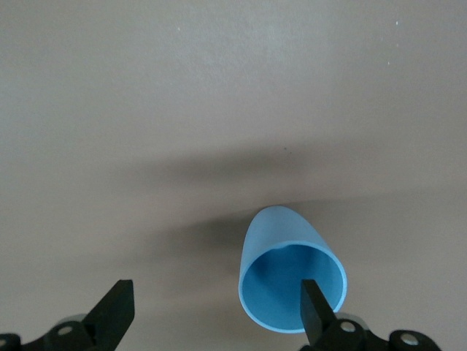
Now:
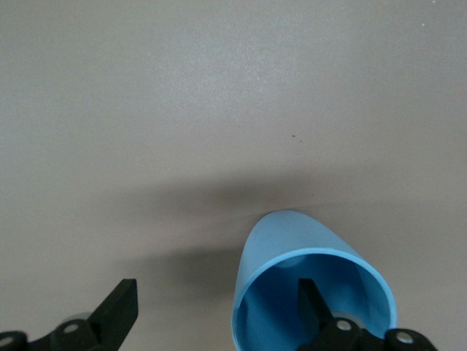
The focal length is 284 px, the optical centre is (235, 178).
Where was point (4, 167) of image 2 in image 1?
[55, 169]
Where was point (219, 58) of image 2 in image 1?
[226, 85]
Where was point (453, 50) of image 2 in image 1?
[411, 81]
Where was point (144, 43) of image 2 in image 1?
[166, 73]
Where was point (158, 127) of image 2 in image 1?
[178, 139]
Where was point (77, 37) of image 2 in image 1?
[113, 68]
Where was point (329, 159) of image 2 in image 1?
[313, 164]
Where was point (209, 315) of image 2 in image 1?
[217, 283]
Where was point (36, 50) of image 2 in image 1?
[81, 79]
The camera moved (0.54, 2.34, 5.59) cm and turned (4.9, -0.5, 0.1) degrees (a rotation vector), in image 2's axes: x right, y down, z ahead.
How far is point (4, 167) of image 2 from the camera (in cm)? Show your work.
In image 1: (55, 169)
Lens distortion: small
Corrected for the turn = (55, 169) rotated by (-4.9, 0.5, -0.1) degrees = (58, 194)
Shift in x = 58 − 4 = 54 px
Pixels from centre = 58 − 235 = -177 px
Depth = (focal length × move right − pixels from centre × move ahead) ÷ shift = (284 × 0.54 − (-177) × 5.59) ÷ 54 = (153.36 − (-989.43)) ÷ 54 = 1142.79 ÷ 54 = 21.2 cm
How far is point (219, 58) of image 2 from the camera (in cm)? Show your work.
In image 1: (226, 85)
Lens distortion: small
Corrected for the turn = (226, 85) rotated by (-4.9, 0.5, -0.1) degrees = (229, 111)
Shift in y = 111 − 58 = 53 px
Pixels from centre = 111 − 178 = -67 px
Depth = (focal length × move down − pixels from centre × move ahead) ÷ shift = (284 × 2.34 − (-67) × 5.59) ÷ 53 = (664.56 − (-374.53)) ÷ 53 = 1039.09 ÷ 53 = 19.6 cm
